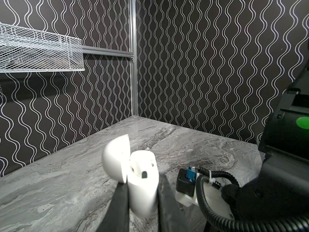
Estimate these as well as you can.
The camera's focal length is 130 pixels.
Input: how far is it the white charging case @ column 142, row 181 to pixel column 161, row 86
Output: 78.5 centimeters.
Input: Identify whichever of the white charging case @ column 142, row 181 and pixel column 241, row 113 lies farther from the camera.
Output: Pixel column 241, row 113.
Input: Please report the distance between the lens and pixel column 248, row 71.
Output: 59.2 centimeters.
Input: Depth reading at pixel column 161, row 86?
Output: 83.1 centimeters.
